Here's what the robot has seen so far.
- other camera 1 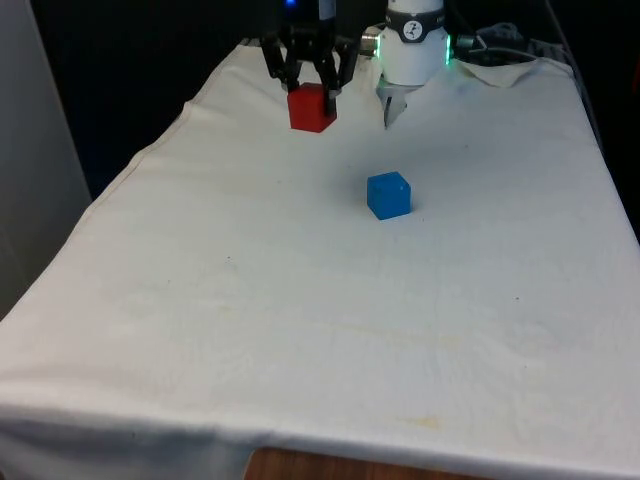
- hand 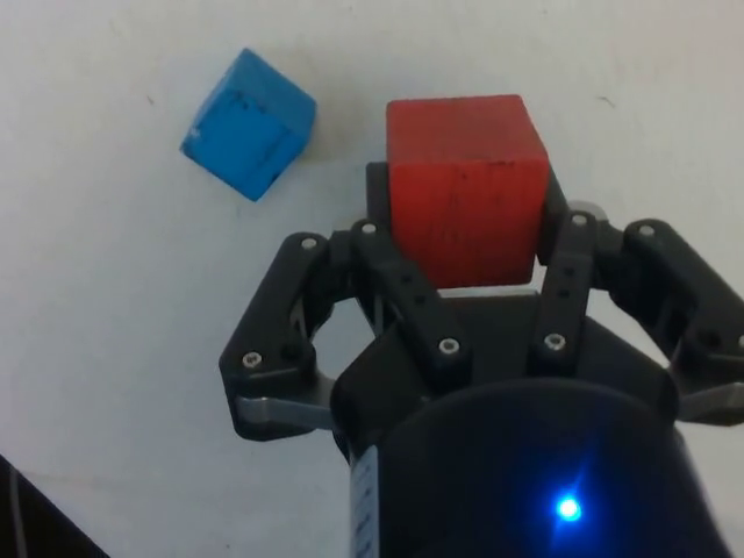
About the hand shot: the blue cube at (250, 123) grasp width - 2 inches
